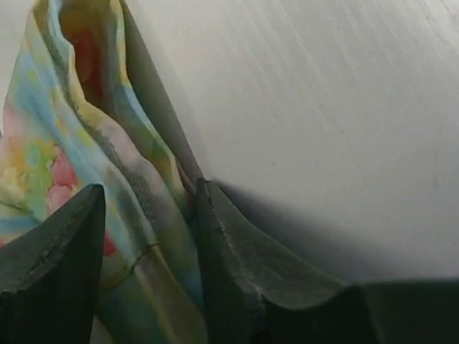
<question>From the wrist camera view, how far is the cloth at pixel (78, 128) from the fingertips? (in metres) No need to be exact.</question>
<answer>0.03 metres</answer>
